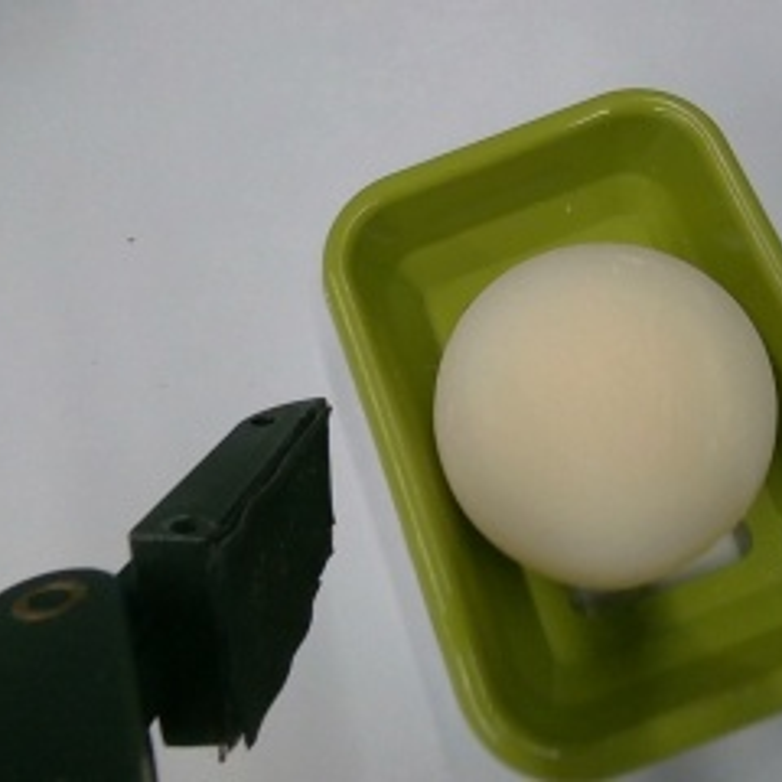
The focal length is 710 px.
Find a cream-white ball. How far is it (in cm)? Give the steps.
Location: (607, 402)
Opposite edges: (451, 337), (757, 490)
Apparent span = √((757 - 451)² + (490 - 337)²) = 342 px
Actual span ≈ 6.4 cm
Depth = focal length × actual span / apparent span = 710 × 6.4 / 342 = 13.3 cm
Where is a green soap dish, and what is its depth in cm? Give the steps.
Location: (597, 689)
Opposite edges: (519, 127), (720, 730)
Apparent span = √((720 - 519)² + (730 - 127)²) = 636 px
Actual span ≈ 12.7 cm
Depth = focal length × actual span / apparent span = 710 × 12.7 / 636 = 14.2 cm
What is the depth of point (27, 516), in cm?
18.5
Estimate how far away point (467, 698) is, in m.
0.128
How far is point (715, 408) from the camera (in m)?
0.124
